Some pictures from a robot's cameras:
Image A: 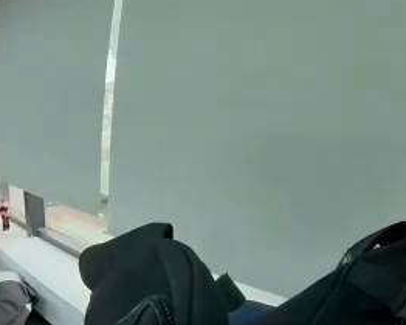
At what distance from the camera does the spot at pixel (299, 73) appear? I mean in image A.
Estimated at 65 cm.
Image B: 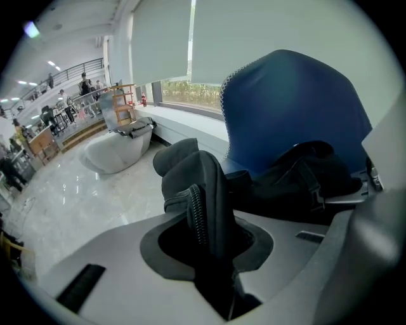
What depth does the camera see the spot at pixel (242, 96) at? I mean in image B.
About 20 cm.
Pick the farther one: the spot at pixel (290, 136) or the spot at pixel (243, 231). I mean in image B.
Farther: the spot at pixel (290, 136)
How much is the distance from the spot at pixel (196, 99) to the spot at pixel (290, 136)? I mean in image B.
~111 cm
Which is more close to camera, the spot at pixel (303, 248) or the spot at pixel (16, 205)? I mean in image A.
The nearer one is the spot at pixel (303, 248).
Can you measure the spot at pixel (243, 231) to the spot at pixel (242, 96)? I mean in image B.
Just about 27 cm.
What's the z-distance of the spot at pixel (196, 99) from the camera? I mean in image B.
About 102 cm.
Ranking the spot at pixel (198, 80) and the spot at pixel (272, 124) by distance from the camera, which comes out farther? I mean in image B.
Farther: the spot at pixel (198, 80)
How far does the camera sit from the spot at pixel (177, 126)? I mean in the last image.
I'd estimate 77 cm.
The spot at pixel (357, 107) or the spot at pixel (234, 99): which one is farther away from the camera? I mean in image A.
Looks like the spot at pixel (234, 99).
